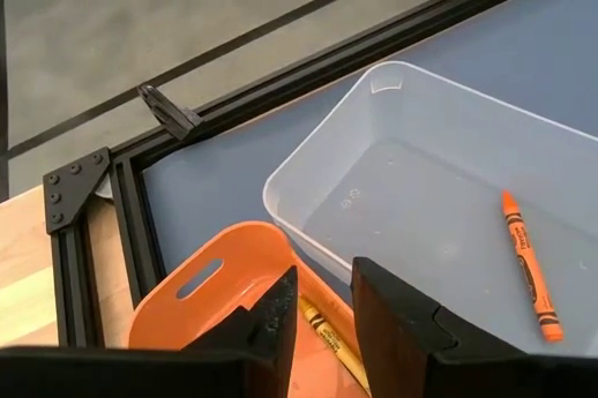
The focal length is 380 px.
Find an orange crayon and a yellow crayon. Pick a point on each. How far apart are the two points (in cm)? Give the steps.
Orange crayon: at (552, 332), depth ≈ 20.0 cm
Yellow crayon: at (319, 324), depth ≈ 22.4 cm
Offset in the image plane ≈ 12.4 cm
Depth offset = 22.4 - 20.0 = 2.4 cm
Total distance = √(offset in the image plane² + depth offset²) = √(12.4² + 2.4²) = 12.6 cm
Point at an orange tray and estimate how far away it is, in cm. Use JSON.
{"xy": [249, 247], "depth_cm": 22.4}
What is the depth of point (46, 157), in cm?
157.6
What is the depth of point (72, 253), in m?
0.280
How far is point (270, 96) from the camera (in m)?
0.318
